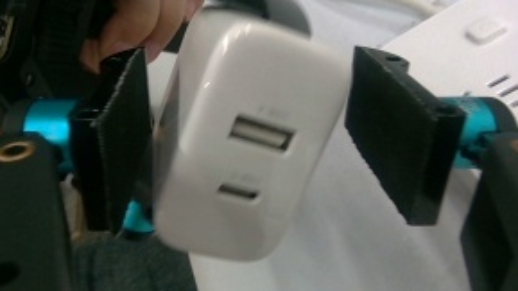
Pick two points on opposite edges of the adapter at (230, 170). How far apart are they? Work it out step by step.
True span ≈ 7.0 cm
Endpoints: (203, 253), (279, 26)
Span in pixels = √((279 − 203)² + (253 − 26)²) = 239 px
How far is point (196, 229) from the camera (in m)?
0.114
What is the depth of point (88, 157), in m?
0.080
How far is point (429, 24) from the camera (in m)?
0.191
